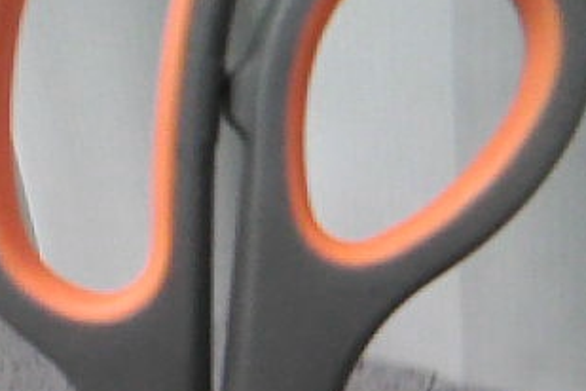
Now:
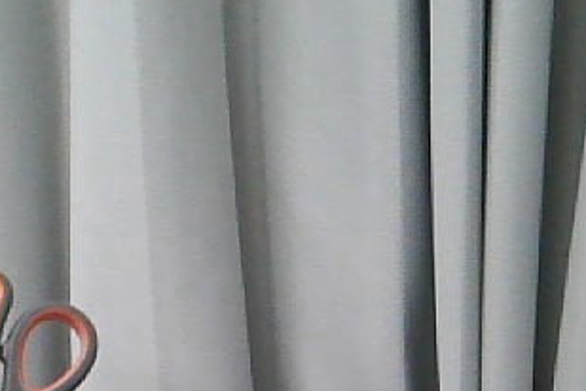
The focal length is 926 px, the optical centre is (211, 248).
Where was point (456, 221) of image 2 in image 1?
out of view
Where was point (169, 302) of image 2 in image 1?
[483, 104]
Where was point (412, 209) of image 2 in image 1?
out of view
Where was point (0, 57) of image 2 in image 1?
out of view
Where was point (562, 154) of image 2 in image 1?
out of view
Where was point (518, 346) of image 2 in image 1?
out of view
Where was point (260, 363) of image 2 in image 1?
out of view
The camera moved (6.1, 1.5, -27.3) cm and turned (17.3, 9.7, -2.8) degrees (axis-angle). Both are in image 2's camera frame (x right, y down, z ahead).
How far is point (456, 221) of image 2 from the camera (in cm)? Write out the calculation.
Match in image 1: out of view, so can't triangulate
Depth by eye ≈ 52.9 cm
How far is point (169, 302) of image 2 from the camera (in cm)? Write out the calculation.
Match in image 1: (483, 104)
Lens distortion: small
With the camera's turn undone = (483, 104) rotated by (-17.3, -9.7, 2.8) degrees = (318, 396)
Shift in x = 318 − 169 = 149 px
Pixels from centre = 318 − 211 = 107 px
Depth = (focal length × move right − pixels from centre × move ahead) ÷ shift = (926 × 6.1 − 107 × (-27.3)) ÷ 149 = (5648.6 − (-2921.1)) ÷ 149 = 8569.7 ÷ 149 = 57.5 cm
